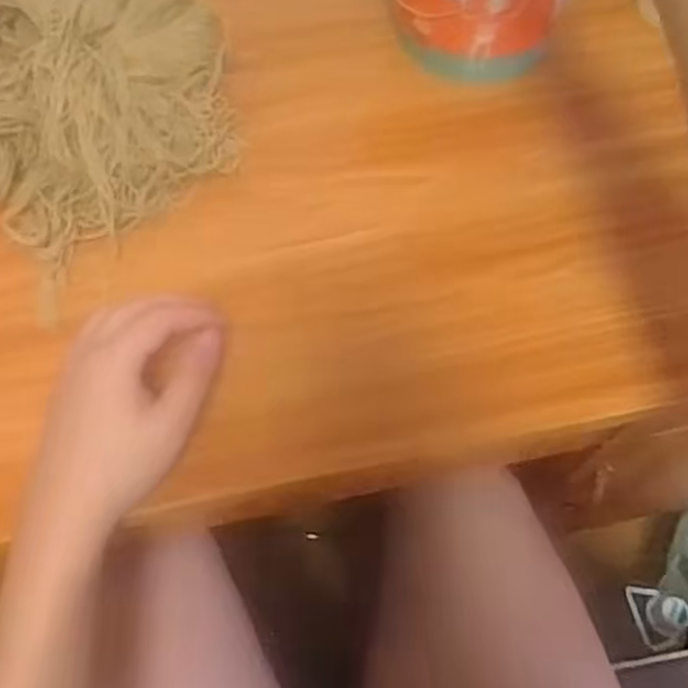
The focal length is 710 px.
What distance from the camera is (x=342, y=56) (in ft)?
1.924

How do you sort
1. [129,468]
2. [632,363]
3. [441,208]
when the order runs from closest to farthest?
[129,468] → [632,363] → [441,208]

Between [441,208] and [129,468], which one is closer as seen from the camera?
[129,468]

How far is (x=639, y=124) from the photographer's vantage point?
503 millimetres

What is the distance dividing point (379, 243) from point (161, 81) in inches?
7.65

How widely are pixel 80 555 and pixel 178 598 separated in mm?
232

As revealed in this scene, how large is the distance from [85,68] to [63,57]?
1.6 centimetres

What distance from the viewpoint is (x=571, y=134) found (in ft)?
1.707

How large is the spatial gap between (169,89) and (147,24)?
0.194ft

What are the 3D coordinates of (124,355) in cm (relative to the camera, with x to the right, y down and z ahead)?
(-11.9, 0.4, 37.5)

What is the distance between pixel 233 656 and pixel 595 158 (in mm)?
467

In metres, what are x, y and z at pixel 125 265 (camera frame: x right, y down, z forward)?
(-0.153, -0.057, 0.480)

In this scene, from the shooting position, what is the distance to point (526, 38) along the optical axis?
1.749ft

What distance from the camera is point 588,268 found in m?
0.473

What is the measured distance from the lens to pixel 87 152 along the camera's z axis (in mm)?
451

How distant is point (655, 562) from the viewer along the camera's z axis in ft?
3.662

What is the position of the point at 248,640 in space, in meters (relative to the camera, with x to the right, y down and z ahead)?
(-0.080, 0.235, 0.599)

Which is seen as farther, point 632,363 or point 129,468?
point 632,363

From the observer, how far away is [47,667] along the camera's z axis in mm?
349

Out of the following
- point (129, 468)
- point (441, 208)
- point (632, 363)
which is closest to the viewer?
point (129, 468)

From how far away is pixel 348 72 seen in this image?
57.4 cm

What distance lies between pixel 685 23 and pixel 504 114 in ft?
0.743
